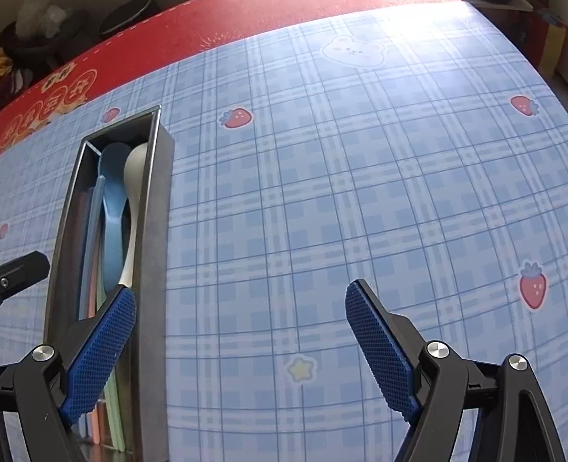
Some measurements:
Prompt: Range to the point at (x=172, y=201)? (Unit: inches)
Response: 9.4

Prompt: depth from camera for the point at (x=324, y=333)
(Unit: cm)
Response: 17.7

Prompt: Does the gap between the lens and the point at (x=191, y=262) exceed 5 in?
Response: yep

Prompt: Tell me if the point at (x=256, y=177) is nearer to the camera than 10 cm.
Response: nope

